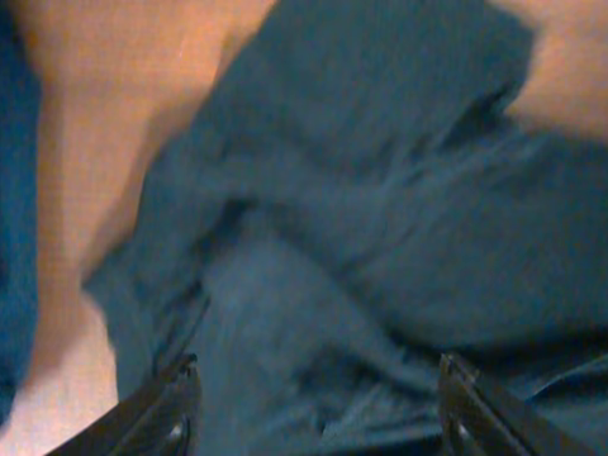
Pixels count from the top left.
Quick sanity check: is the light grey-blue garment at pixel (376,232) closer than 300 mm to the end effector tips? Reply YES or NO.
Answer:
YES
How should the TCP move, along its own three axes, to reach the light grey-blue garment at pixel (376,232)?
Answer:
right 31 mm; down 30 mm; forward 133 mm
